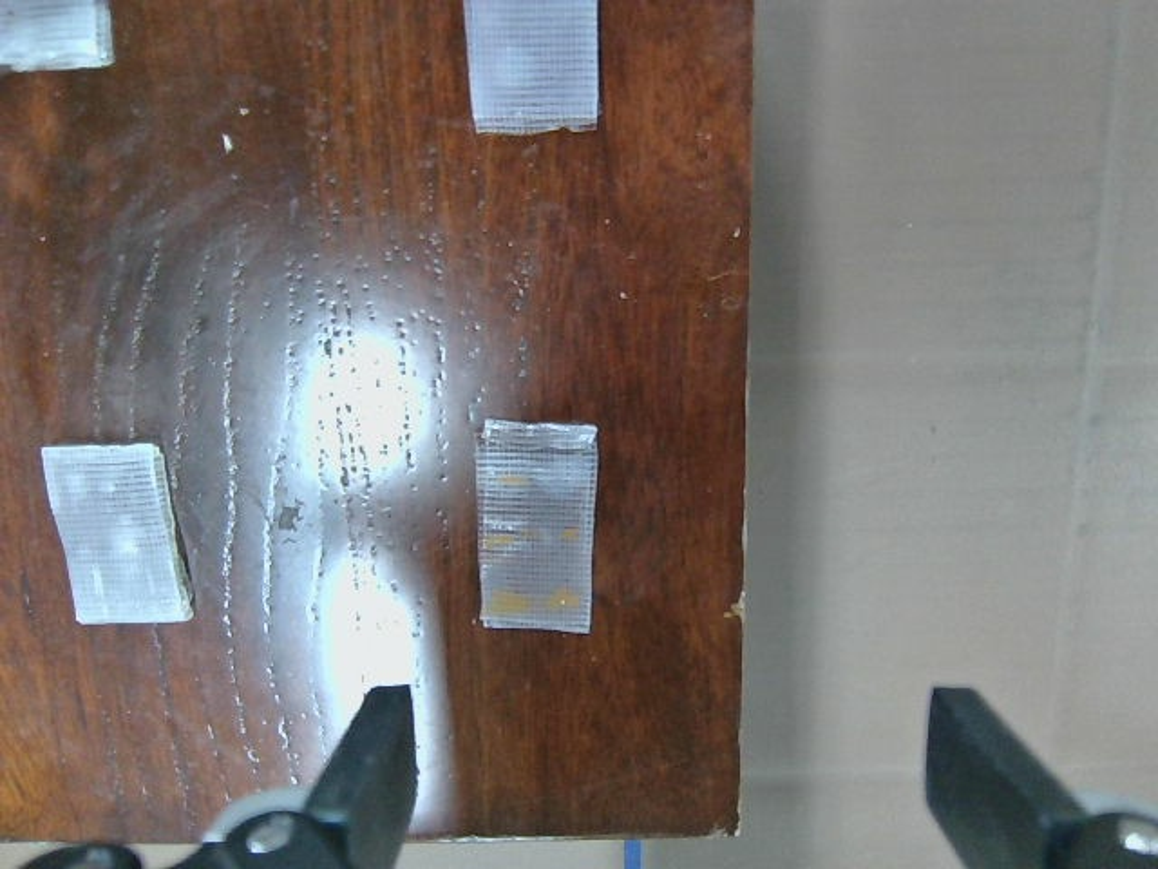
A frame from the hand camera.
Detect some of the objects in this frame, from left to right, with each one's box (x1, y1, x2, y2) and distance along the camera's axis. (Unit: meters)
white mesh tape piece: [42, 444, 192, 625], 0.230 m
white mesh tape piece: [465, 0, 599, 134], 0.204 m
white mesh tape piece: [476, 420, 597, 634], 0.229 m

